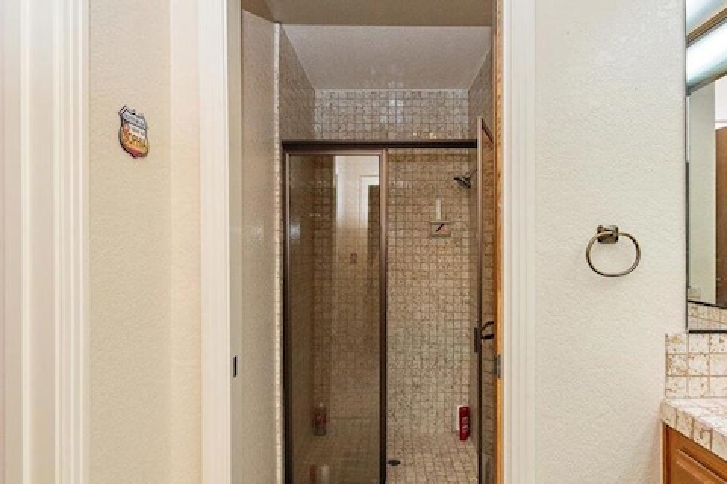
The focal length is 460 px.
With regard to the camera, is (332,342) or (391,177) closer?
(332,342)

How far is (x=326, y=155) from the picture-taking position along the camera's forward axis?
9.16 feet

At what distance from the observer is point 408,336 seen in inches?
137

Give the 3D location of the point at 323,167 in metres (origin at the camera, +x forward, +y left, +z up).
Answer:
(2.84, 0.24, 0.46)

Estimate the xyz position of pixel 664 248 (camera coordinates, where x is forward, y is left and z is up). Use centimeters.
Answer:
(131, -91, -2)

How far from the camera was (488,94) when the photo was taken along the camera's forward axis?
107 inches

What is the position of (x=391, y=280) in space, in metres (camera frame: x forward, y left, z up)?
(3.54, -0.23, -0.30)

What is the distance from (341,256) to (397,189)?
0.87m

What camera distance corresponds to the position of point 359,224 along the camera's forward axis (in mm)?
2938

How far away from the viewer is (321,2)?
2228 mm

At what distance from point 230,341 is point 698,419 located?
132 cm

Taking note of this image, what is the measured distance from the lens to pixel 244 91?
1990 millimetres

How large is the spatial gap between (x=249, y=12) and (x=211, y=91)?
0.95 meters

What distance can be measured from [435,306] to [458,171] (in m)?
1.05

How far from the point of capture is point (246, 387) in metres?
1.95

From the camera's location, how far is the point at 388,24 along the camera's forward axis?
2456mm

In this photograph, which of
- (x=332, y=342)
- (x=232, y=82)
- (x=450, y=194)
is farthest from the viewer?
(x=450, y=194)

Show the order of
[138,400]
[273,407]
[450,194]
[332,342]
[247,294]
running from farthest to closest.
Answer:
[450,194] > [332,342] > [273,407] > [247,294] > [138,400]

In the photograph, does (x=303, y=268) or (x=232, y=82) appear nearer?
(x=232, y=82)

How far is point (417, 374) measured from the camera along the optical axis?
348 cm

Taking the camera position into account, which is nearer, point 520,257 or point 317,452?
point 520,257

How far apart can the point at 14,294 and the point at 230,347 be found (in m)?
0.60

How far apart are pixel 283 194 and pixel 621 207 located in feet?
5.92
